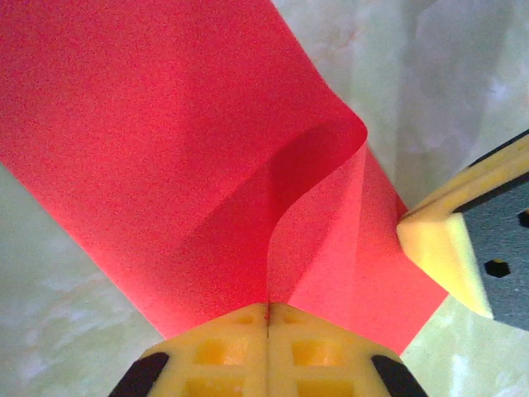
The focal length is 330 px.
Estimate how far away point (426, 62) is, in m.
0.140
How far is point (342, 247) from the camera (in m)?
0.120
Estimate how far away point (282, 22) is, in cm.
11.6
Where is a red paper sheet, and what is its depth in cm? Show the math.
Pixel: (177, 131)
Opposite edges: (15, 175), (383, 175)
Apparent size = 383 − 15 = 368 px
Real size ≈ 12.2 cm
Depth = focal length × real size ÷ apparent size = 330 × 12.2 ÷ 368 = 10.9 cm
